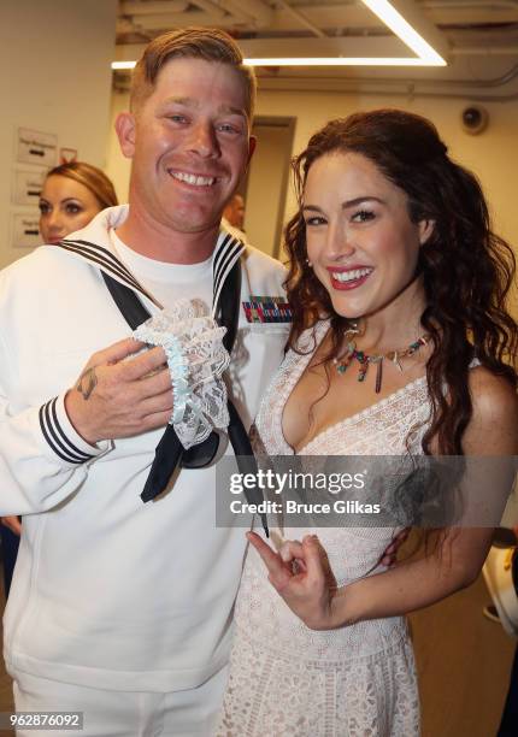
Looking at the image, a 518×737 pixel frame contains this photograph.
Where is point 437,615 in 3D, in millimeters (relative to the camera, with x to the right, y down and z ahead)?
(1048, 1450, 3967)

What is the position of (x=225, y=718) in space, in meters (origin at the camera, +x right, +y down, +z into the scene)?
(-0.08, 0.82, 1.59)

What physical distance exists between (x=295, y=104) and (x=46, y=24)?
384 cm

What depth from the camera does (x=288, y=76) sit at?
703 cm

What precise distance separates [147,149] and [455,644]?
3.18 meters

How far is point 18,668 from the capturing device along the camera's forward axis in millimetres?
1597

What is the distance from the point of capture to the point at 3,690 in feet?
9.24

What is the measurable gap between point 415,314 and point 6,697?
7.60ft

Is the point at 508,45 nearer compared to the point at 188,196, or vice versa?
the point at 188,196

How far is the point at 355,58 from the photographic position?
521 cm

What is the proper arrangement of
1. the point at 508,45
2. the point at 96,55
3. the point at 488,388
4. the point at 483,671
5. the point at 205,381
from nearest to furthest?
the point at 205,381 → the point at 488,388 → the point at 483,671 → the point at 96,55 → the point at 508,45

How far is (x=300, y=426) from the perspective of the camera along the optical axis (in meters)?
1.67

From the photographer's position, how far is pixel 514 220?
6.04m

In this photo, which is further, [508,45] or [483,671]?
[508,45]

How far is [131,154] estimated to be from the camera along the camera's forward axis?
69.1 inches

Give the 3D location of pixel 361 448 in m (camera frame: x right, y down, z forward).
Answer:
(0.23, 0.18, 1.52)

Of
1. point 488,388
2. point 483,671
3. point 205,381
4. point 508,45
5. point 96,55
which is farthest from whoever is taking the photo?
point 508,45

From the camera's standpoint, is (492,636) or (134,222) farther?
(492,636)

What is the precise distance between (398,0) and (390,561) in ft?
11.4

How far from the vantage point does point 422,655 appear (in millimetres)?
3553

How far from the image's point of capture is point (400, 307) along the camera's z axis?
5.53ft

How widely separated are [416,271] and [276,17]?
5396 millimetres

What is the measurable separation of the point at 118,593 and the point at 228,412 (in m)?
0.51
